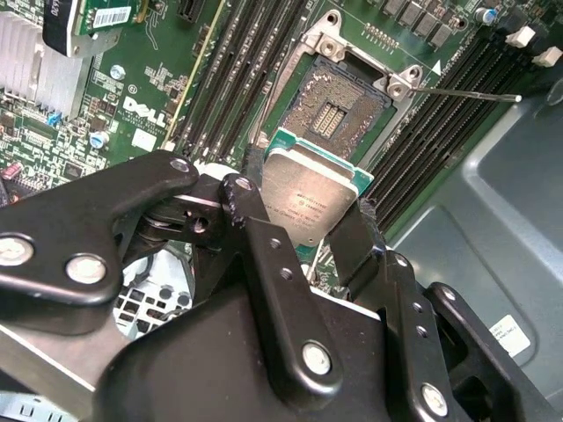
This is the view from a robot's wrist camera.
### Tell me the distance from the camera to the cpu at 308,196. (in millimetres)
144mm

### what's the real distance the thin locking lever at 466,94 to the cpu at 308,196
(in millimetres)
87mm

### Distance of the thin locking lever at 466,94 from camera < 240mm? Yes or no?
yes

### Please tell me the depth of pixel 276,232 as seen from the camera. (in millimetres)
92mm

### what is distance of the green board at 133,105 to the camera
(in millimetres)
208mm

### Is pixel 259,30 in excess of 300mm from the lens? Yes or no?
no

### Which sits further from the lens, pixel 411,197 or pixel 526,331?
pixel 411,197

